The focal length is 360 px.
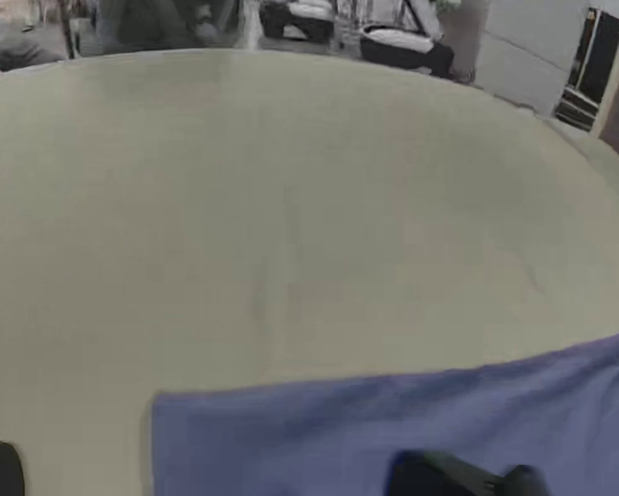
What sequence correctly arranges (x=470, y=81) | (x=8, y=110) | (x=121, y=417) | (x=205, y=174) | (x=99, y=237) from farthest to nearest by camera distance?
(x=470, y=81) > (x=8, y=110) > (x=205, y=174) > (x=99, y=237) > (x=121, y=417)

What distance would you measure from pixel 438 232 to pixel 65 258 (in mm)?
273

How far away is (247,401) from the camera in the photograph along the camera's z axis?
0.488ft

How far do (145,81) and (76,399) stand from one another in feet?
1.555

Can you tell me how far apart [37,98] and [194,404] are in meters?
0.518

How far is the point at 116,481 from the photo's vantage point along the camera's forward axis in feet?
0.351

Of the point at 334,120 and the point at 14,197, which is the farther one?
the point at 334,120

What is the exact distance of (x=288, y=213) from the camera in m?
0.258

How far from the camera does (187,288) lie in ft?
0.623

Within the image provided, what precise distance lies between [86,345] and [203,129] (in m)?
0.259

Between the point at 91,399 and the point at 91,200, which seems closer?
the point at 91,399

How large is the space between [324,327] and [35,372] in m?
0.153

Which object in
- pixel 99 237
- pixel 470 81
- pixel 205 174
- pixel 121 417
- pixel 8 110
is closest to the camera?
pixel 121 417

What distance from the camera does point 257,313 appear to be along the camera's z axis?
18.8cm

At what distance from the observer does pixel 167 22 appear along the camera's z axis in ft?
2.420

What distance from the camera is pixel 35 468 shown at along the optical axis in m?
0.098

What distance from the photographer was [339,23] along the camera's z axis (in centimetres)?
317.7

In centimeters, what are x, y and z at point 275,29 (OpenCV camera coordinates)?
(-18.3, -203.5, 297.7)

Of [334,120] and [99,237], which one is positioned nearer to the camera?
[99,237]

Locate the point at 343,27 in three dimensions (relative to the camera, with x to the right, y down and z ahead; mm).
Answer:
(469, -2164, 3179)

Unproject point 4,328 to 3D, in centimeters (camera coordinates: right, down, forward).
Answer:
(-16.4, 4.2, 14.0)

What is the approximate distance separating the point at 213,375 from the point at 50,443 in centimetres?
8.3

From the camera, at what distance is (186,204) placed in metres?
0.246
